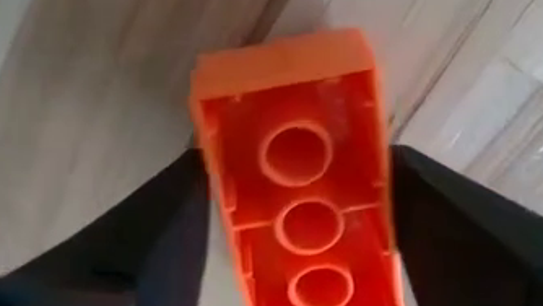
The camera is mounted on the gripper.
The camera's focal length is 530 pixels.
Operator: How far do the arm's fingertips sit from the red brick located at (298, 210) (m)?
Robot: 0.011 metres
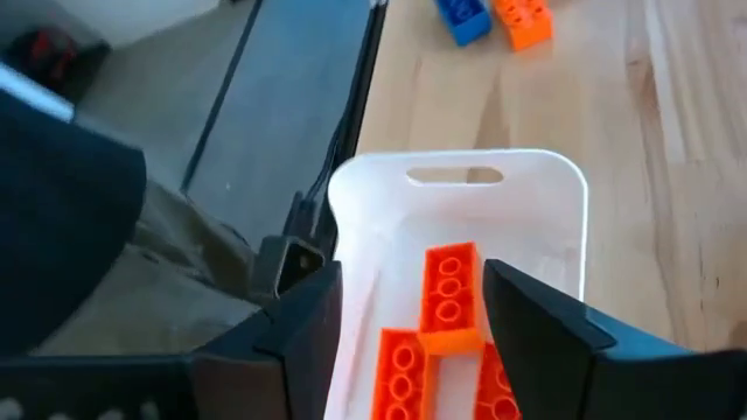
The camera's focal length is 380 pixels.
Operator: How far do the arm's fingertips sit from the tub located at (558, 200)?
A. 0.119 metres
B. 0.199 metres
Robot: A
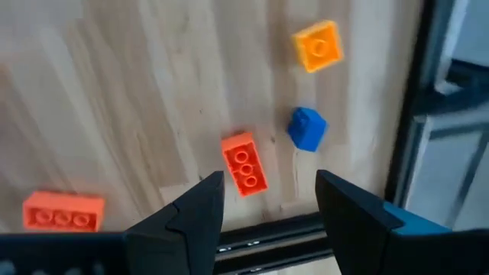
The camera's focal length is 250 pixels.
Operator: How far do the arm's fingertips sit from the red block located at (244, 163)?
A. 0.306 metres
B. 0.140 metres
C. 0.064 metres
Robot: B
